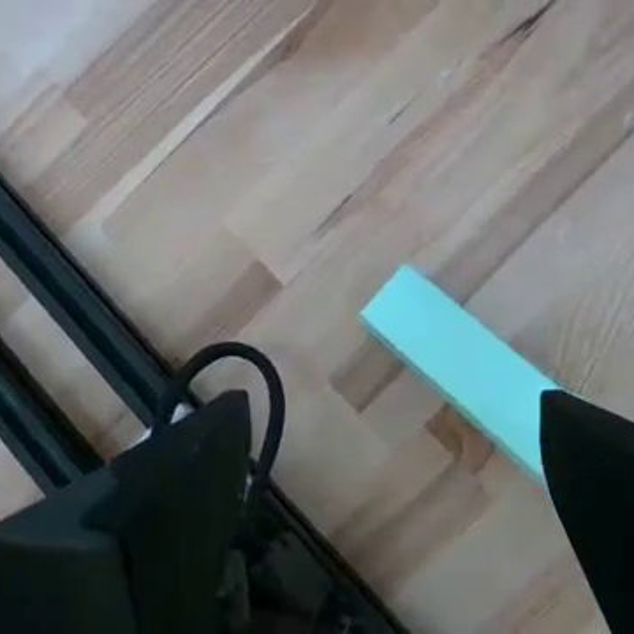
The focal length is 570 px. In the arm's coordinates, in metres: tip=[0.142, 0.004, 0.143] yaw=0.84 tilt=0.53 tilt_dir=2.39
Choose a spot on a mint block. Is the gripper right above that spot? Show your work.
Mint block: at (457, 365)
Going straight down, the gripper lands at: (365, 425)
Offset right in the image: about 0.031 m
Offset up in the image: about 0.021 m
Image right, in the arm's axes = (cos(yaw), sin(yaw)) = (cos(0.84), sin(0.84)) = (0.667, 0.745)
Image up, in the arm's axes = (-sin(yaw), cos(yaw)) = (-0.745, 0.667)
Move = offset right * image right + offset up * image up = 0.031 * (0.667, 0.745) + 0.021 * (-0.745, 0.667) = (0.005, 0.037) m
New position = tip + move = (0.142, 0.004) + (0.005, 0.037) = (0.147, 0.041) m
Length of the move = sqrt(0.005^2 + 0.037^2) = 0.037 m
Lined up (within 0.02 m)? 0.037 >= 0.02, so no
